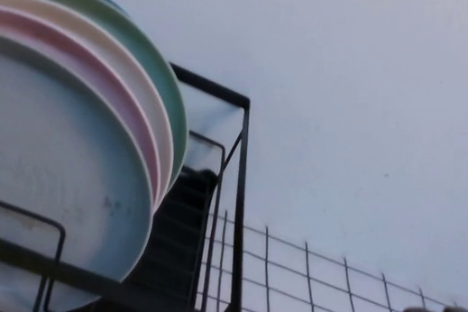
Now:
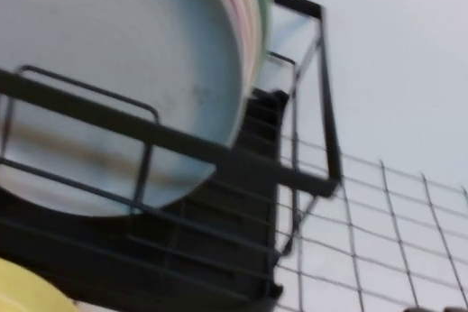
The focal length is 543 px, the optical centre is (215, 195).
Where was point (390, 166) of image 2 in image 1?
[313, 249]
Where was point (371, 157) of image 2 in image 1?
[297, 238]
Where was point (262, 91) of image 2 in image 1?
[192, 170]
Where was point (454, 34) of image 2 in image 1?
[375, 135]
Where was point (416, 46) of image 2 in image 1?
[340, 142]
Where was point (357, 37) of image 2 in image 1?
[285, 129]
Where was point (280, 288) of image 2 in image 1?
out of view
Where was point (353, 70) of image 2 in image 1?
[280, 159]
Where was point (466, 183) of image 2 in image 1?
[386, 270]
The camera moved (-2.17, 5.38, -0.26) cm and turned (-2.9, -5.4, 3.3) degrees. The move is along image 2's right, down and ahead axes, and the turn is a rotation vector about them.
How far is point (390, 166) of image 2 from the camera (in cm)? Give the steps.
In image 1: (313, 249)
Lens distortion: small
Corrected for the turn = (313, 249) rotated by (2.9, 5.4, -3.3) degrees = (369, 215)
Shift in y = 215 - 166 = 49 px
Pixels from centre = 215 - 195 = 20 px
Depth = (focal length * move down - pixels from centre * move ahead) / shift = (543 * 5.38 - 20 * (-0.26)) / 49 = (2921.34 - (-5.2)) / 49 = 2926.54 / 49 = 59.7 cm
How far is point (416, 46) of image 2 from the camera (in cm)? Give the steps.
In image 1: (340, 142)
Lens distortion: small
Corrected for the turn = (340, 142) rotated by (2.9, 5.4, -3.3) degrees = (392, 103)
Shift in y = 103 - 46 = 57 px
Pixels from centre = 103 - 195 = -92 px
Depth = (focal length * move down - pixels from centre * move ahead) / shift = (543 * 5.38 - (-92) * (-0.26)) / 57 = (2921.34 - 23.92) / 57 = 2897.42 / 57 = 50.8 cm
